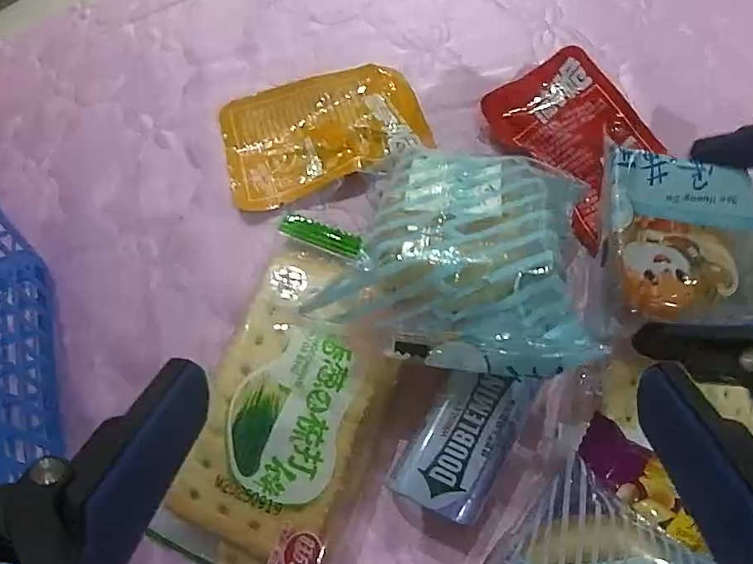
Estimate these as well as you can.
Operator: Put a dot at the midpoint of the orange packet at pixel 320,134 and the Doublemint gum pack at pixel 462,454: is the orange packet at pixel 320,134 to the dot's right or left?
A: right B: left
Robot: B
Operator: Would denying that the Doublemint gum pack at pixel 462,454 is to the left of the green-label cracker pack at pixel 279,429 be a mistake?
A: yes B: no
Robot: B
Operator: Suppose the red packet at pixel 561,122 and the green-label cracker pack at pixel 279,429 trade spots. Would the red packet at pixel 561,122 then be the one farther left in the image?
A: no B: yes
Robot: B
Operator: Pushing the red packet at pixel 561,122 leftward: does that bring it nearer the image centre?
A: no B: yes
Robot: B
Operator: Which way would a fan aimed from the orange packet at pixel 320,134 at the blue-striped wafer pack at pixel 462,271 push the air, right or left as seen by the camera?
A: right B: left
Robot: A
